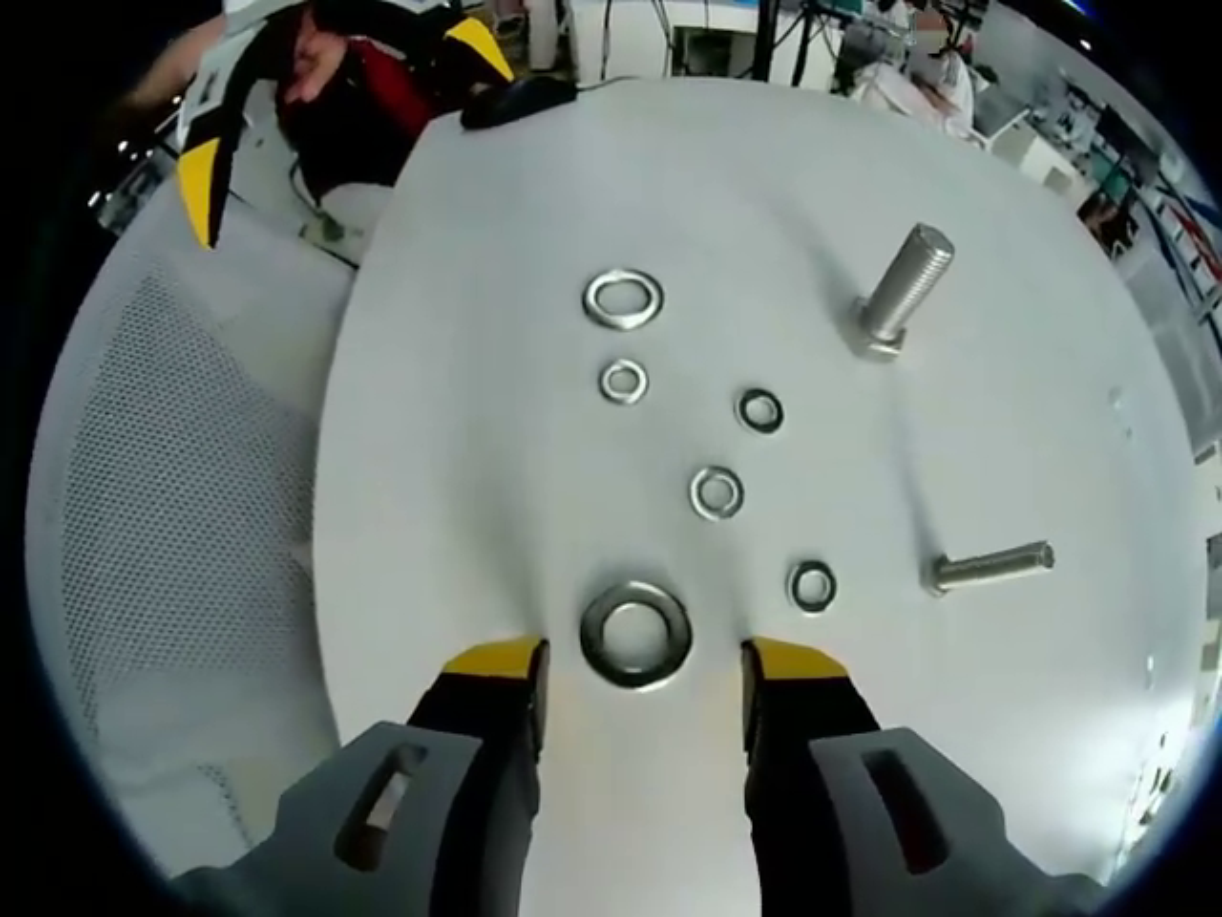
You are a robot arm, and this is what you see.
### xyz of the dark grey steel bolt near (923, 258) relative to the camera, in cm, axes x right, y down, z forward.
(10.4, -7.2, 10.0)

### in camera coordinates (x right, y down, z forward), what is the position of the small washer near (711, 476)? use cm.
(2.9, 0.4, 13.8)

